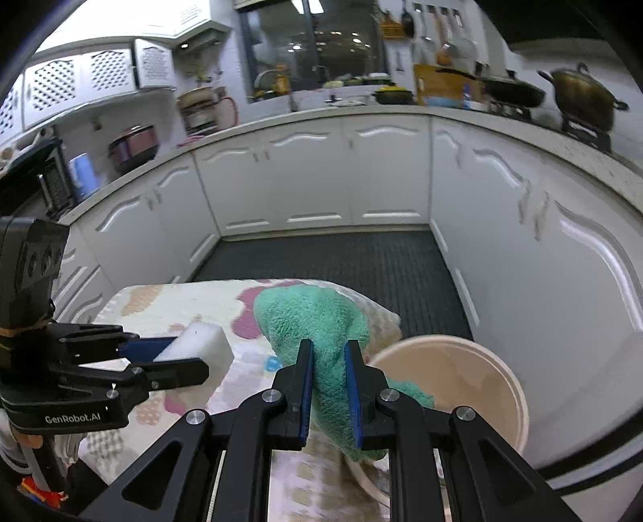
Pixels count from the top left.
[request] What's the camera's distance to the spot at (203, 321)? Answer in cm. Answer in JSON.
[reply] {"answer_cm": 35.0}
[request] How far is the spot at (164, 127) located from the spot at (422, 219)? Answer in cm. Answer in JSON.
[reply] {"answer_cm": 198.2}
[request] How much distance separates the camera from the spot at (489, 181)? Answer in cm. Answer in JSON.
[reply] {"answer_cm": 54.9}
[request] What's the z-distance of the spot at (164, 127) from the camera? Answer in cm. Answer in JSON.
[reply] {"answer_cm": 131.8}
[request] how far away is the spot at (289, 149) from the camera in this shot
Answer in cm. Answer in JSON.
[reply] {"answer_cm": 116.7}
